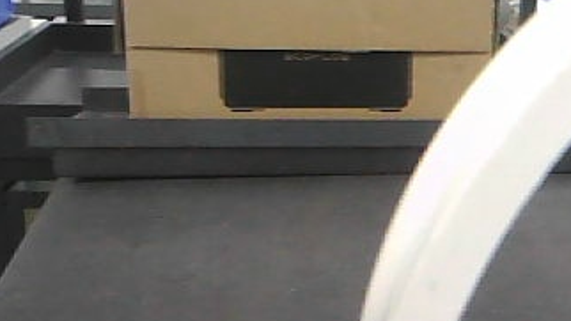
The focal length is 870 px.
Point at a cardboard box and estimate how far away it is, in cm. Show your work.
Pixel: (242, 29)
Opposite edges: (126, 28), (493, 36)
Apparent size = √((493 − 126)² + (36 − 28)²) = 367 px
Physical size ≈ 43.7 cm
Depth = focal length × physical size ÷ apparent size = 870 × 43.7 ÷ 367 = 103.6 cm
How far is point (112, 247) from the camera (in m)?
0.901
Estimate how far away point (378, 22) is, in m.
1.049
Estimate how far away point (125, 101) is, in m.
1.268
